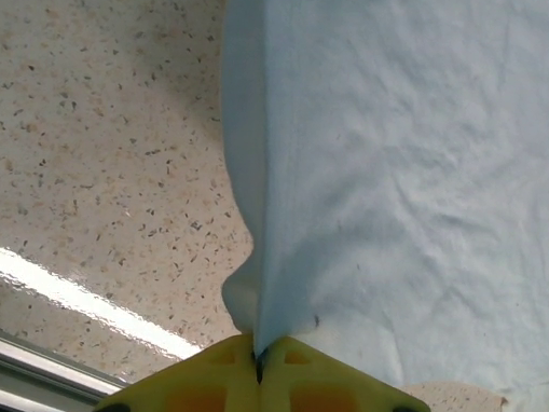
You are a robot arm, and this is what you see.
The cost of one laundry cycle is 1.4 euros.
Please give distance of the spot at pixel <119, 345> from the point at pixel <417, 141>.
approx 20.6 centimetres
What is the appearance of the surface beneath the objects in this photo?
The surface is pale and glossy, with small brown and dark speckles.
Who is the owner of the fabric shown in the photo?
The photo does not show who owns the fabric, so I cannot tell.
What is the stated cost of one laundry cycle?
The stated cost of one laundry cycle is 1.4 euros.
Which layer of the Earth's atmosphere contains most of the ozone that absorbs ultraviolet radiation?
Most of the ozone is contained in the stratosphere.
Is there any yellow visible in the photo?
Yes, there is yellow visible at the bottom of the photo.
